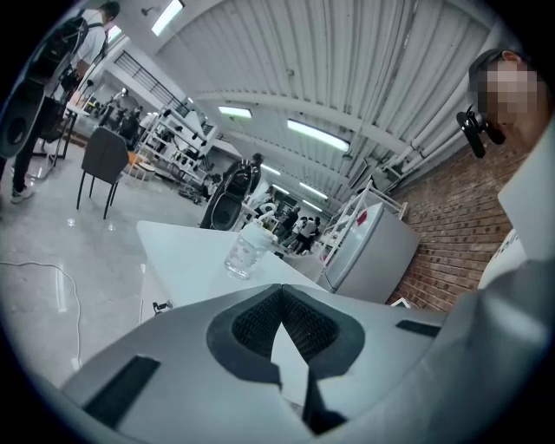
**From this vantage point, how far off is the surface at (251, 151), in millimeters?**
It's about 4693 mm away.

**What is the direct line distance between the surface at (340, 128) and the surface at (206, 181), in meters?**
About 4.108 m.

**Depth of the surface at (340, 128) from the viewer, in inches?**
80.8 in, roughly.

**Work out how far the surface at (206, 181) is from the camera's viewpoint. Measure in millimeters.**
Depth: 4006 mm.

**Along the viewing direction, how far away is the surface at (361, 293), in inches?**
It's about 36.8 in away.

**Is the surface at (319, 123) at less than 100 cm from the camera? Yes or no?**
No

